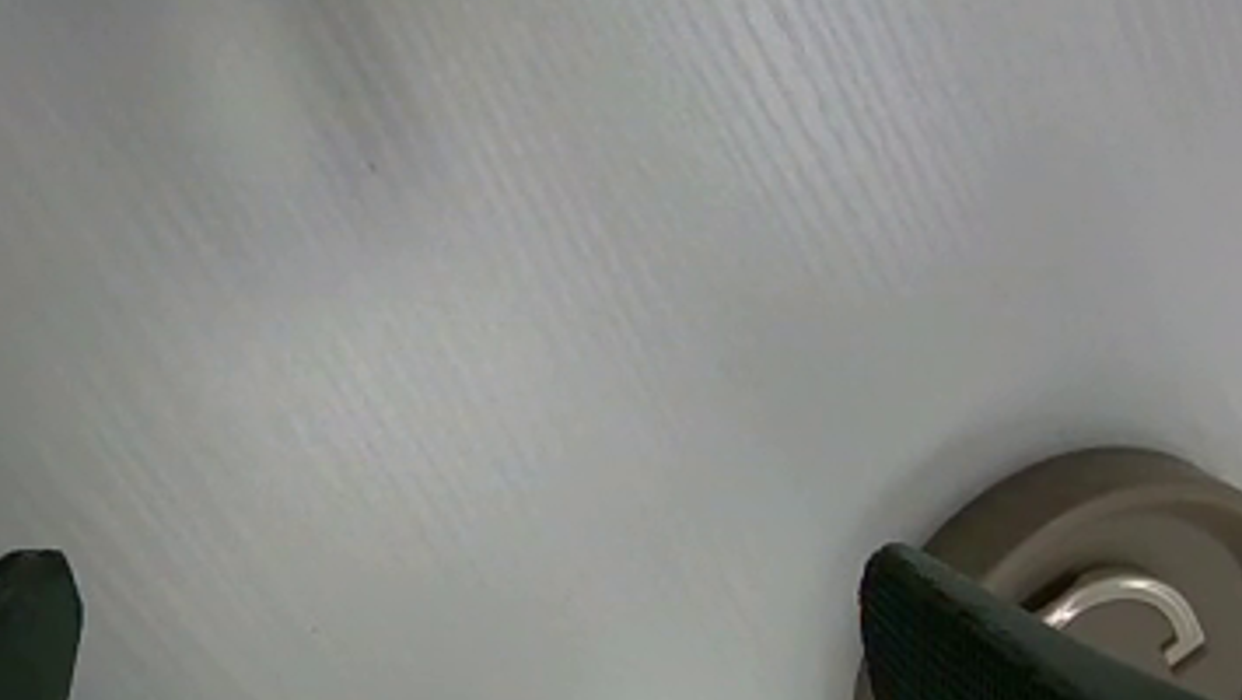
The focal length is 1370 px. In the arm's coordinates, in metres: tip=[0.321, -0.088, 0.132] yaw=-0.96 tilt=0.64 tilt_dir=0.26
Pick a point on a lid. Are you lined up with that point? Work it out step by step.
Lid: pixel (1173, 572)
Where the gripper would land, going straight down: (313, 344)
Gap right in the picture ~ 0.198 m
Gap up in the picture ~ -0.066 m
Picture right, in the arm's axes = (cos(yaw), sin(yaw)) = (cos(-0.96), sin(-0.96)) = (0.574, -0.819)
Picture up, in the arm's axes = (-sin(yaw), cos(yaw)) = (0.819, 0.574)
Move = gap right * picture right + gap up * picture up = 0.198 * (0.574, -0.819) + (-0.066) * (0.819, 0.574) = (0.060, -0.200) m
Goal = tip + move = (0.321, -0.088) + (0.060, -0.200) = (0.381, -0.288) m
Distance to move = sqrt(0.060**2 + (-0.200)**2) = 0.209 m
Lined up (within 0.02 m)? 0.209 >= 0.02, so no
